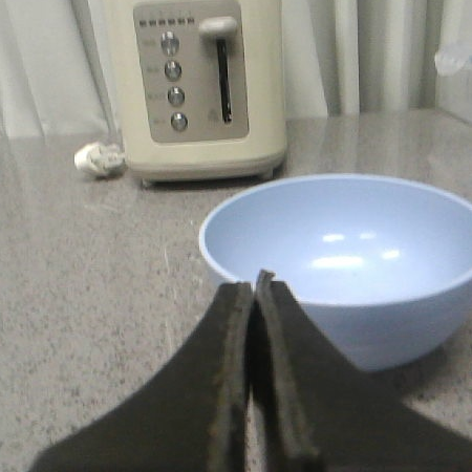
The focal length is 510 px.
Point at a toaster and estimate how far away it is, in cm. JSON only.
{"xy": [196, 69], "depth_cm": 41.0}
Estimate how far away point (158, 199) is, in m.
0.44
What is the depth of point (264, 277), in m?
0.12
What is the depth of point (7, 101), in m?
0.68
